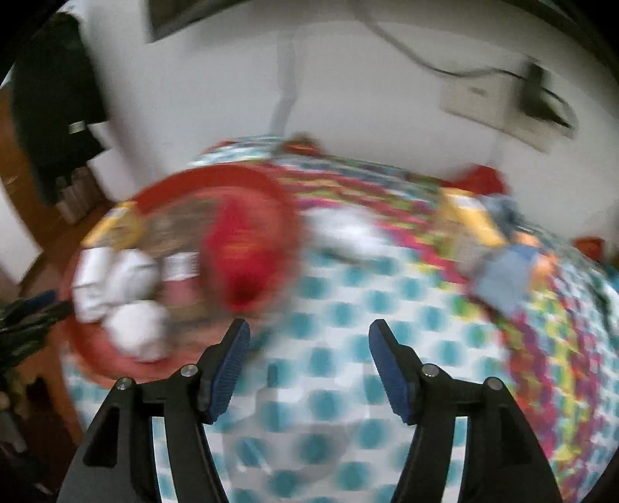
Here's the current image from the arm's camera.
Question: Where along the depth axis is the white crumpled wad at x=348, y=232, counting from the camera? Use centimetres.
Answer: 21 cm.

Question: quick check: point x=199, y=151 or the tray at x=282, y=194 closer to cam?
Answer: The tray at x=282, y=194.

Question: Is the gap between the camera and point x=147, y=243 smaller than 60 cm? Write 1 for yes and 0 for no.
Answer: 1

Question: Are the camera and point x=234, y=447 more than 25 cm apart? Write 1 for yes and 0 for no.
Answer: 0

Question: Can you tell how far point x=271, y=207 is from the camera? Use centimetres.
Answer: 29 cm.

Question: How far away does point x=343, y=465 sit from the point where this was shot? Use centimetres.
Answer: 11 cm.

